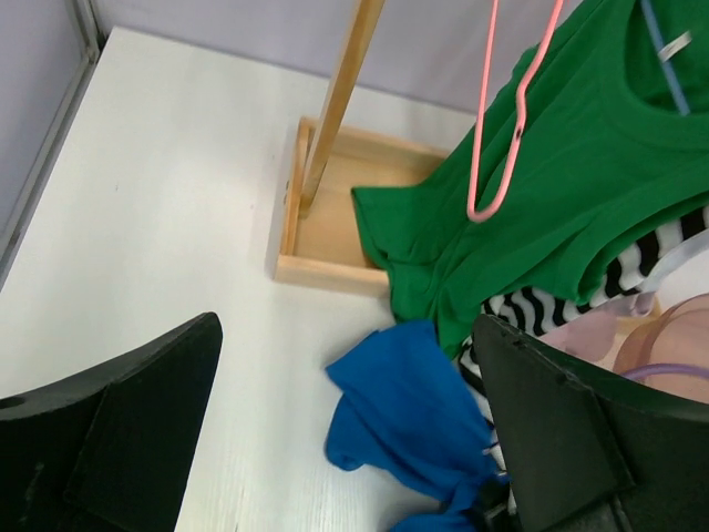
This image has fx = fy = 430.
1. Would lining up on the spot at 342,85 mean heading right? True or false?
false
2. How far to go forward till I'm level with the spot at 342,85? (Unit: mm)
281
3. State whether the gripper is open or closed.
The gripper is open, with its two fingers spread apart.
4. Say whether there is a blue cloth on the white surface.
Yes, there is.
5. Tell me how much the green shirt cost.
The photo can't show what the green shirt cost, so I can't tell.
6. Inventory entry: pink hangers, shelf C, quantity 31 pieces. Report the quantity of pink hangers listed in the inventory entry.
The entry lists 31 pieces.
